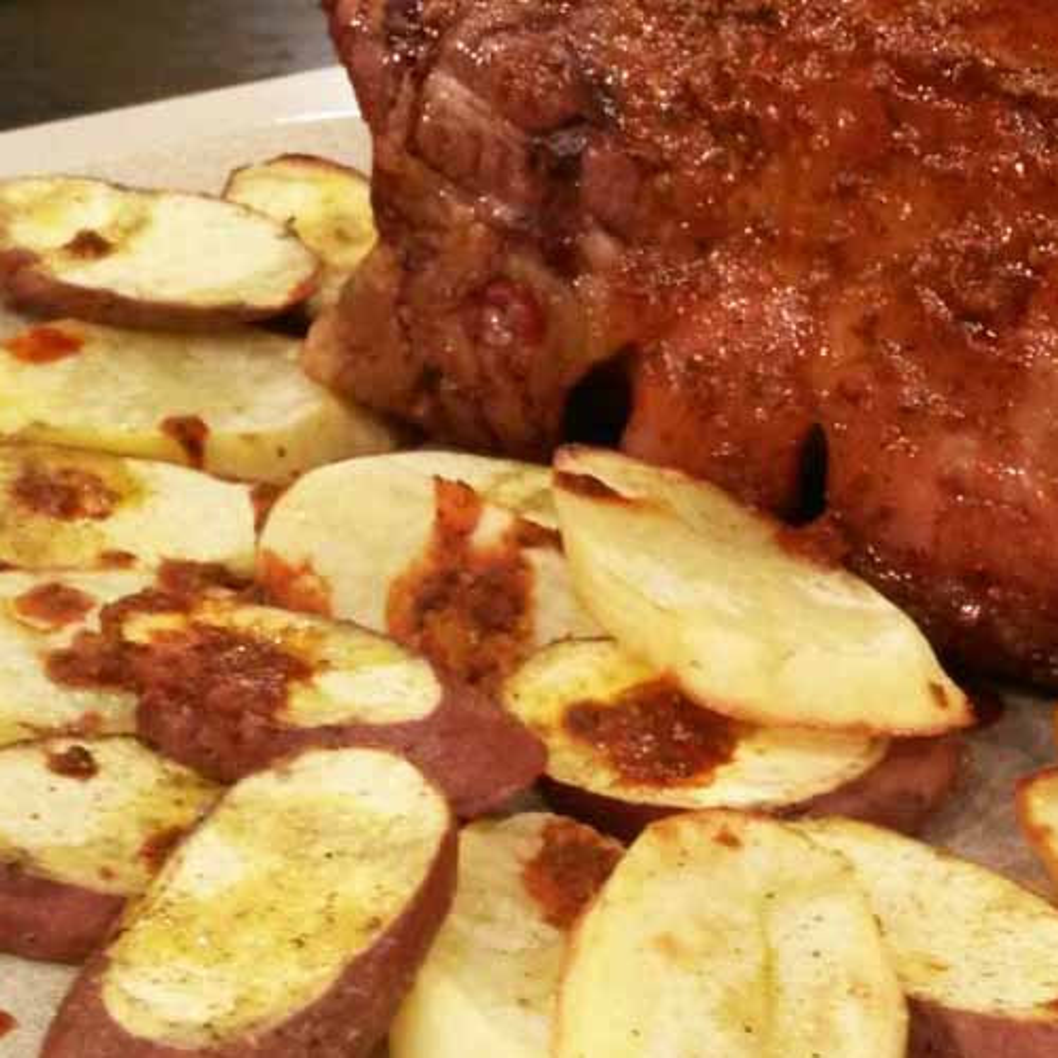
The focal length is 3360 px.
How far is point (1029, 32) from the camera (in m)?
0.549
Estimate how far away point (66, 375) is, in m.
0.636
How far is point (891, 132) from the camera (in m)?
0.558
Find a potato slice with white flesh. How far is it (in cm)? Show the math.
Location: (314, 699)
Edge pixels: (123, 640), (542, 754)
Apparent size = √((542 - 123)² + (754 - 640)²) = 434 px
Real size ≈ 6.7 cm
Depth = focal length · real size / apparent size = 3360 · 6.7 / 434 = 51.9 cm
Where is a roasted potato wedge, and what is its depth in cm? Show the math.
Location: (703, 750)
Edge pixels: (504, 703), (940, 796)
Apparent size = √((940 - 504)² + (796 - 703)²) = 446 px
Real size ≈ 7.0 cm
Depth = focal length · real size / apparent size = 3360 · 7.0 / 446 = 52.7 cm
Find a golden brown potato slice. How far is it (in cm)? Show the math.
Location: (741, 604)
Edge pixels: (555, 494), (961, 726)
Apparent size = √((961 - 555)² + (726 - 494)²) = 468 px
Real size ≈ 7.5 cm
Depth = focal length · real size / apparent size = 3360 · 7.5 / 468 = 53.8 cm
